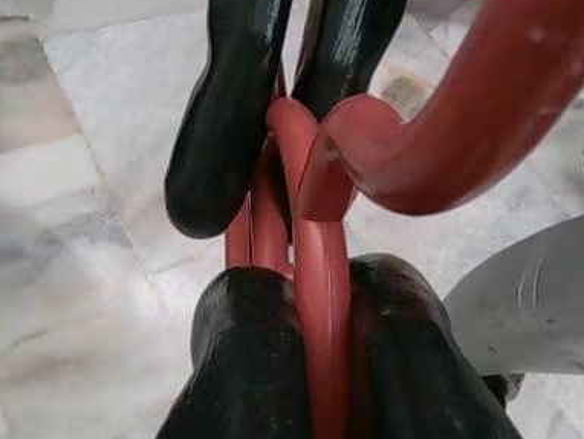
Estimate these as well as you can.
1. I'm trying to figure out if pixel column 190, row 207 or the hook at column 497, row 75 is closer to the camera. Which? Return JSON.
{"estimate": "hook at column 497, row 75"}
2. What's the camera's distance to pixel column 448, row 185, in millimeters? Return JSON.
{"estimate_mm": 65}
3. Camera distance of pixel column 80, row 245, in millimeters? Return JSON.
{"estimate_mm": 946}
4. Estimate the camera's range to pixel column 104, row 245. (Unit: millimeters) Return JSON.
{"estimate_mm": 945}
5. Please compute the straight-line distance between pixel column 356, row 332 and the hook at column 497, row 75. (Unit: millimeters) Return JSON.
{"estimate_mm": 33}
